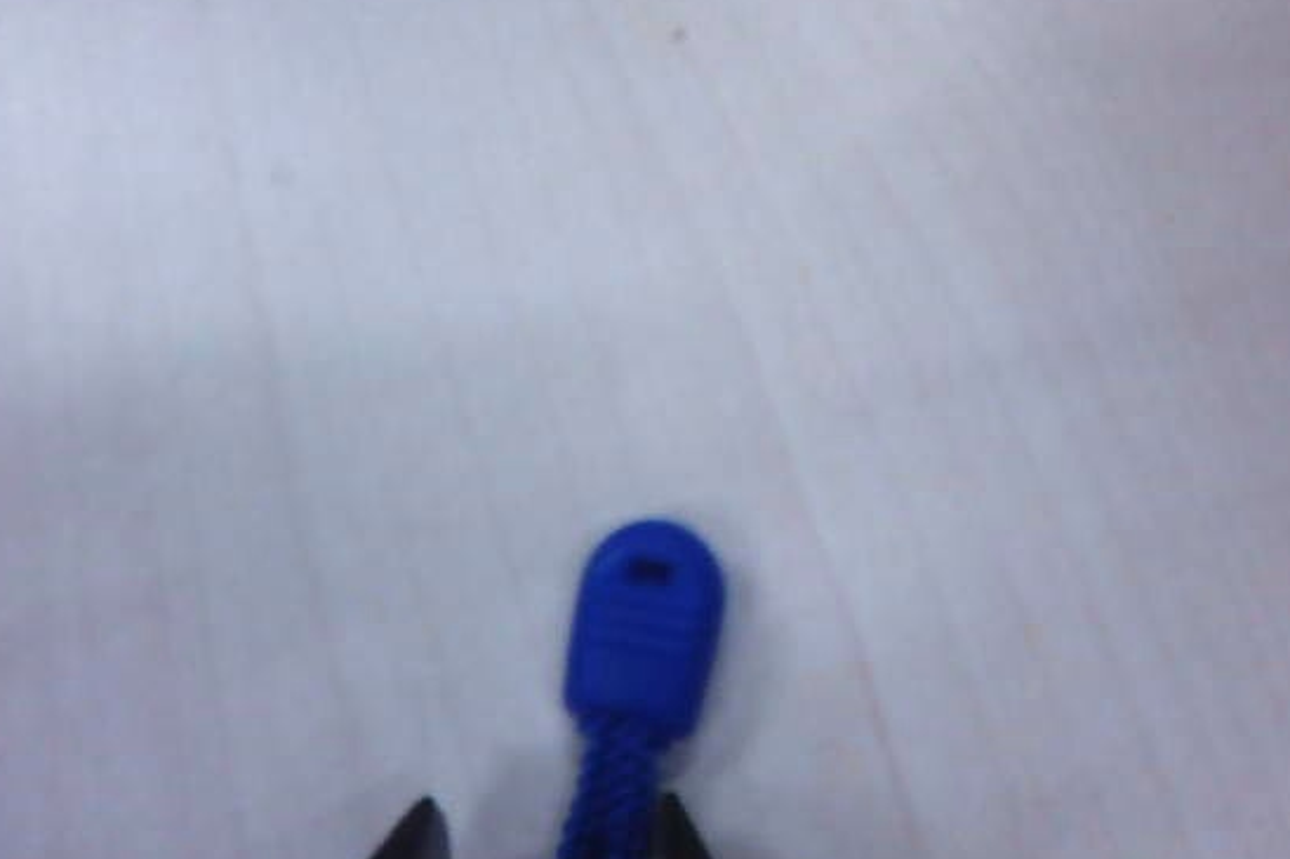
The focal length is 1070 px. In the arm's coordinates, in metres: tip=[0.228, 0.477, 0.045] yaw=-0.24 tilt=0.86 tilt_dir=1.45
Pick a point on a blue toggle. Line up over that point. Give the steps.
Blue toggle: pixel (643, 622)
Where the gripper would land: (573, 806)
Offset right in the image ≈ 0.007 m
Offset up in the image ≈ 0.017 m
Image right, in the arm's axes = (cos(yaw), sin(yaw)) = (cos(-0.24), sin(-0.24)) = (0.971, -0.238)
Image up, in the arm's axes = (-sin(yaw), cos(yaw)) = (0.238, 0.971)
Move = offset right * image right + offset up * image up = 0.007 * (0.971, -0.238) + 0.017 * (0.238, 0.971) = (0.011, 0.015) m
Goal = tip + move = (0.228, 0.477) + (0.011, 0.015) = (0.239, 0.492) m
Length of the move = sqrt(0.011^2 + 0.015^2) = 0.019 m
Lined up already (within 0.02 m)? 0.019 < 0.02, so yes
